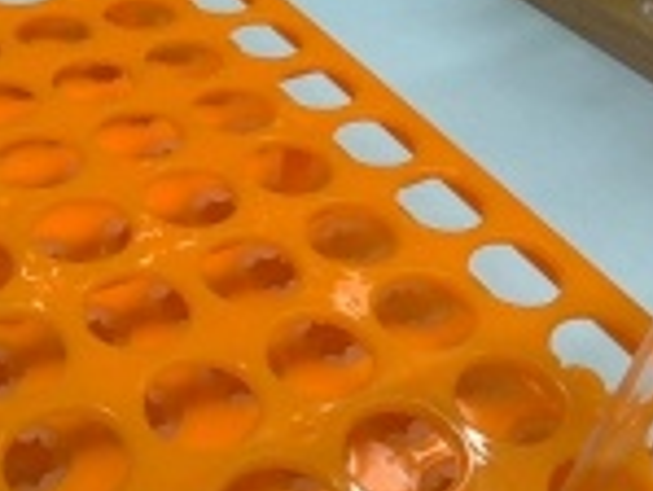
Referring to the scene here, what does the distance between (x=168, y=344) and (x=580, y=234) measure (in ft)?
0.502

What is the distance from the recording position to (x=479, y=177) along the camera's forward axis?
203mm

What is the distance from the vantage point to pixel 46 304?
6.28 inches

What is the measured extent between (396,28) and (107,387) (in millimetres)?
229

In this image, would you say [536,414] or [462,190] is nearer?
[536,414]

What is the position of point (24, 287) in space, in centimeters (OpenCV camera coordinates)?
(-5.2, 0.7, 16.2)

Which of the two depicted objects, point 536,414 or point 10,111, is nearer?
point 536,414

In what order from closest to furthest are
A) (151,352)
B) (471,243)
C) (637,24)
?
(151,352) < (471,243) < (637,24)

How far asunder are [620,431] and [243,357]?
60mm

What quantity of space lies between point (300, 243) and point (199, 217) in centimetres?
2.2

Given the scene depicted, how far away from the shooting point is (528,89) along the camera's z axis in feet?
1.070

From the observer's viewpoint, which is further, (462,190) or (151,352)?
(462,190)

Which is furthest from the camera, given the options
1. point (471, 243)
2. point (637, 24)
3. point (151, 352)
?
point (637, 24)

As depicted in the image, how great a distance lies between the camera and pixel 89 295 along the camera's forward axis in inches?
6.41

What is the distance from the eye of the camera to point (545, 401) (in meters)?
0.162

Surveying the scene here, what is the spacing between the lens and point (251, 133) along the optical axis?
0.203 metres

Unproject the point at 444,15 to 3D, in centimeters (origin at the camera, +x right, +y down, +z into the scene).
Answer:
(4.4, -8.6, 35.8)

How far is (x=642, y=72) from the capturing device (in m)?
0.344

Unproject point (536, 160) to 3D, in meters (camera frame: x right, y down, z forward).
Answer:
(0.064, -0.026, 0.296)

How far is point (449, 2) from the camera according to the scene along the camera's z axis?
366mm

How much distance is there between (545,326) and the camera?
0.172 metres

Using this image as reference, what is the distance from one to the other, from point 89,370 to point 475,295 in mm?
70

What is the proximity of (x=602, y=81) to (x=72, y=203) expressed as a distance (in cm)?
22.1
